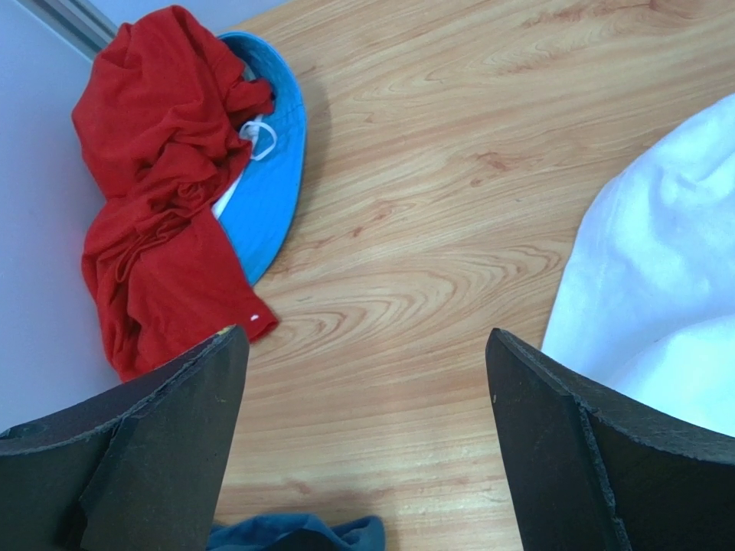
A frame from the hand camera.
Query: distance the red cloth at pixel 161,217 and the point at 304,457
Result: Around 20.8 cm.
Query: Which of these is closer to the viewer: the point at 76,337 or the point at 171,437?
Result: Going with the point at 171,437.
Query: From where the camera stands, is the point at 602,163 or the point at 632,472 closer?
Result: the point at 632,472
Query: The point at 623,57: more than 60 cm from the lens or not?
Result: no
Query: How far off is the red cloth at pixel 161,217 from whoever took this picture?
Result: Its depth is about 37.9 cm.
